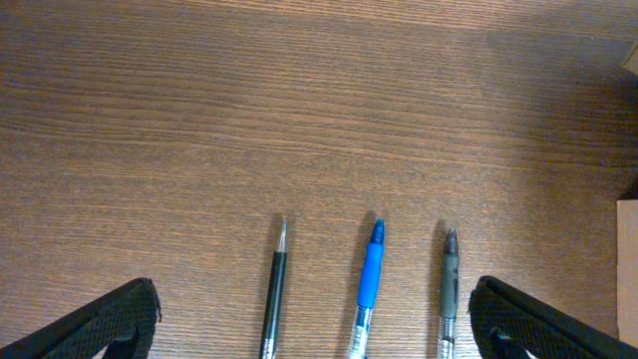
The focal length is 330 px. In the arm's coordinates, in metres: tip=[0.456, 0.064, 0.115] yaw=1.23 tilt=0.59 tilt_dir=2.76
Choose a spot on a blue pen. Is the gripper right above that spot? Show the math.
Blue pen: pixel (371, 274)
Going straight down, the gripper lands at: (312, 255)
Error right in the picture ≈ 0.038 m
Error up in the picture ≈ -0.011 m
Picture right, in the arm's axes = (cos(yaw), sin(yaw)) = (cos(1.23), sin(1.23)) = (0.334, 0.942)
Picture up, in the arm's axes = (-sin(yaw), cos(yaw)) = (-0.942, 0.334)
Move = error right × picture right + error up × picture up = 0.038 × (0.334, 0.942) + (-0.011) × (-0.942, 0.334) = (0.023, 0.032) m
New position = tip + move = (0.456, 0.064) + (0.023, 0.032) = (0.479, 0.096) m
Distance to move = √(0.023² + 0.032²) = 0.039 m
Lined up (within 0.02 m)? 0.039 ≥ 0.02, so no
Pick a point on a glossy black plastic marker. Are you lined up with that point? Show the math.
Glossy black plastic marker: pixel (277, 269)
Going straight down, the gripper lands at: (312, 255)
Error right in the picture ≈ -0.022 m
Error up in the picture ≈ -0.009 m
Picture right, in the arm's axes = (cos(yaw), sin(yaw)) = (cos(1.23), sin(1.23)) = (0.334, 0.942)
Picture up, in the arm's axes = (-sin(yaw), cos(yaw)) = (-0.942, 0.334)
Move = error right × picture right + error up × picture up = -0.022 × (0.334, 0.942) + (-0.009) × (-0.942, 0.334) = (0.001, -0.024) m
New position = tip + move = (0.456, 0.064) + (0.001, -0.024) = (0.457, 0.040) m
Distance to move = √(0.001² + (-0.024)²) = 0.024 m
Lined up (within 0.02 m)? 0.024 ≥ 0.02, so no
